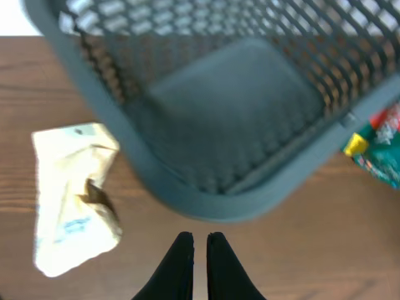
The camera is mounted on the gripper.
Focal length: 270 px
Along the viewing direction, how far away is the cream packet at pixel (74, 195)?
About 388mm
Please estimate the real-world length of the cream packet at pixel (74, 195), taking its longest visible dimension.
About 216mm
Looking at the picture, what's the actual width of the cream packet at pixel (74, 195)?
About 111mm
